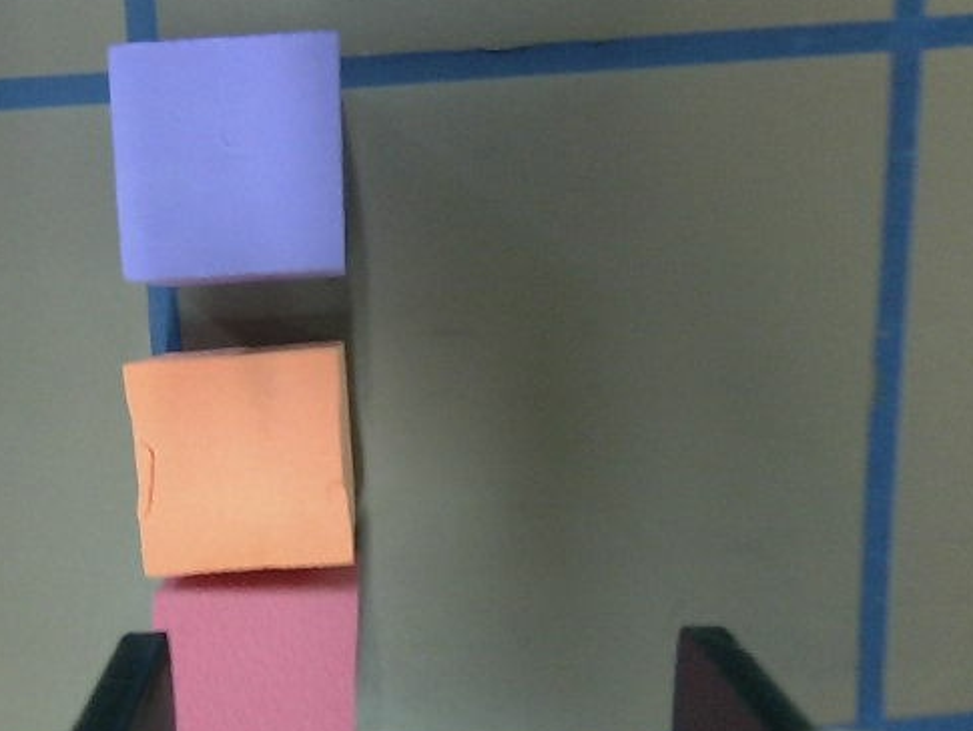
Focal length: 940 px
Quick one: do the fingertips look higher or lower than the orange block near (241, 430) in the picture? lower
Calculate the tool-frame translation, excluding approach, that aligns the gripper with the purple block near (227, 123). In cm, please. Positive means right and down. [-4.8, -9.9]
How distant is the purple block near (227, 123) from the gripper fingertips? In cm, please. 15.3
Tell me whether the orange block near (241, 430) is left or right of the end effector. left
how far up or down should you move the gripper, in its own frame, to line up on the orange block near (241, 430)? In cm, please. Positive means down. -1.7
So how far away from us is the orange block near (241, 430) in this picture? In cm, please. 26.1
